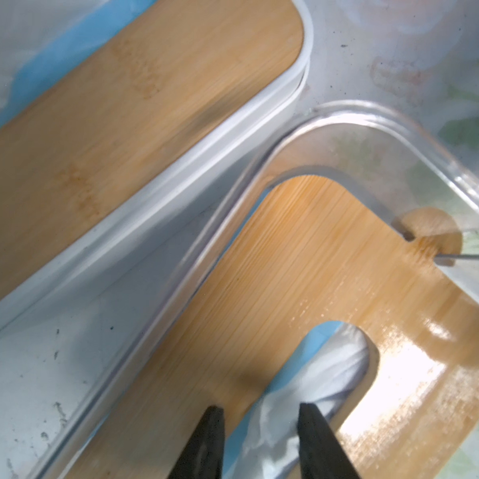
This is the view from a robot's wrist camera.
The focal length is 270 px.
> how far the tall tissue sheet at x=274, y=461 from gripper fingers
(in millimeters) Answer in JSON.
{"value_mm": 22}
